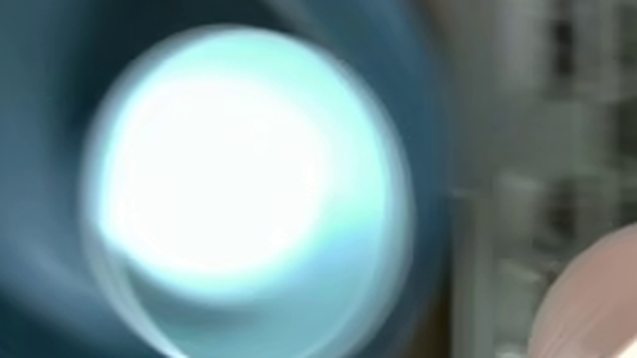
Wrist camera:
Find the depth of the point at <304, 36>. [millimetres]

around 344 mm

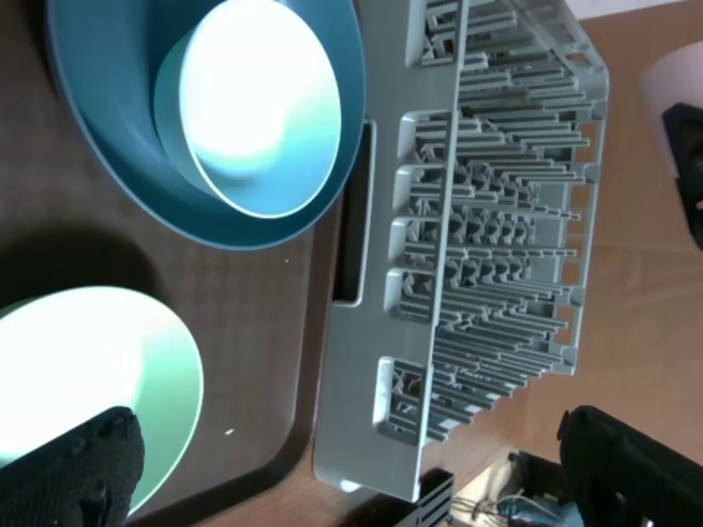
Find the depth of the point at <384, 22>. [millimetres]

around 367 mm

